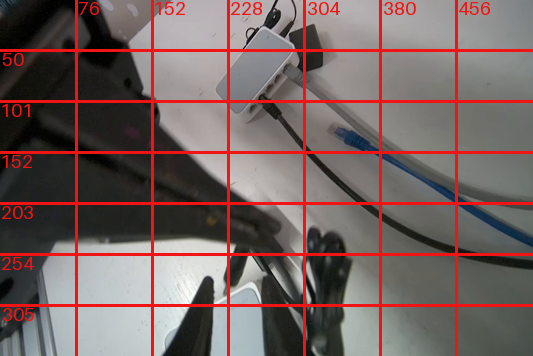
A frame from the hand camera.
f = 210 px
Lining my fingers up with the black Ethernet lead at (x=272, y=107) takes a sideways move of 1.7 in right.
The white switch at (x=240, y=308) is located 4.5 in from the end effector's fingertips.
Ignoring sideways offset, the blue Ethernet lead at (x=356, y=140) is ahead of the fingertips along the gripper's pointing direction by 5.7 in.
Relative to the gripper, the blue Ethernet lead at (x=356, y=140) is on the right.
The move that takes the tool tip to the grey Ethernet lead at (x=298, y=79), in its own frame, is 2.9 in right, 2.4 in up and 7.7 in forward.
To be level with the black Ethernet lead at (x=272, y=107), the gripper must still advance 7.5 in.
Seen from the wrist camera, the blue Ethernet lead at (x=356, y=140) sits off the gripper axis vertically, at 0.4 in up.
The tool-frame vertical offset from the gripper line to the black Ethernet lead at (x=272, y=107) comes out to 1.3 in up.
